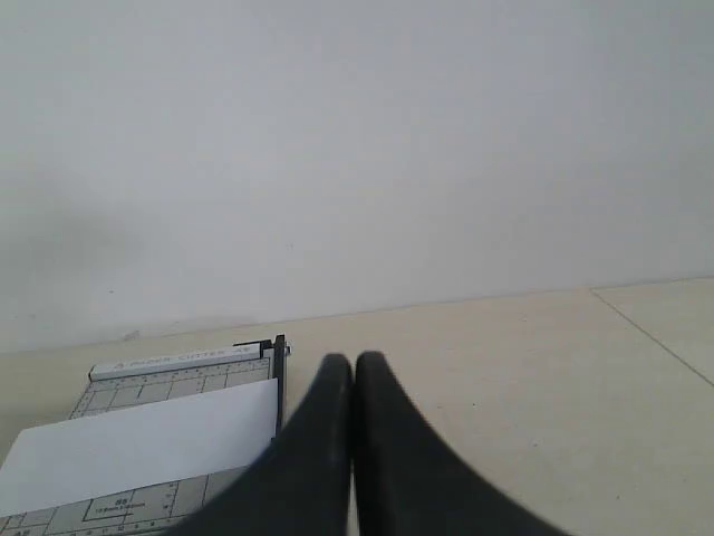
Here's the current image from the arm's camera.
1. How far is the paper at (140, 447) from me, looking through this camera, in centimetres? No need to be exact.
43 centimetres
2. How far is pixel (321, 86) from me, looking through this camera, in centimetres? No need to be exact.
59 centimetres
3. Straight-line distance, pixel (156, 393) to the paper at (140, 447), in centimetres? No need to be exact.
7 centimetres
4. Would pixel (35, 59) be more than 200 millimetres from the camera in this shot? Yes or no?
yes
